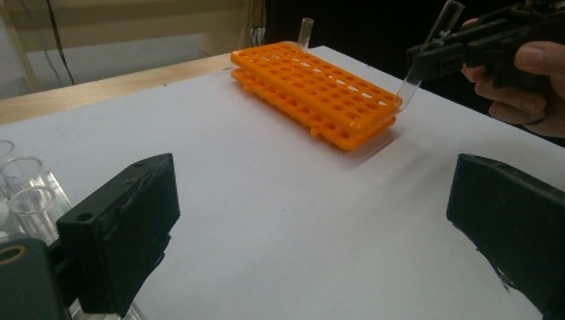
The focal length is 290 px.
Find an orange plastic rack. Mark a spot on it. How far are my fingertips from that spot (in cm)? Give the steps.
Where the fingertips would meet: pixel (308, 165), depth ~ 11.2 cm
Orange plastic rack: pixel (345, 110), depth ~ 35.2 cm
Forward = object depth - fingertip depth = 35.2 - 11.2 = 24.0 cm
Right of the fingertips ~ 6.7 cm
Down from the fingertips ~ -6.3 cm
Distance = sqrt(forward**2 + right**2 + down**2) = sqrt(24.0**2 + 6.7**2 + (-6.3)**2) = 25.7 cm
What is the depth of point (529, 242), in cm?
7.0
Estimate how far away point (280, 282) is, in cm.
22.5
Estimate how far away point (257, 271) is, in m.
0.230
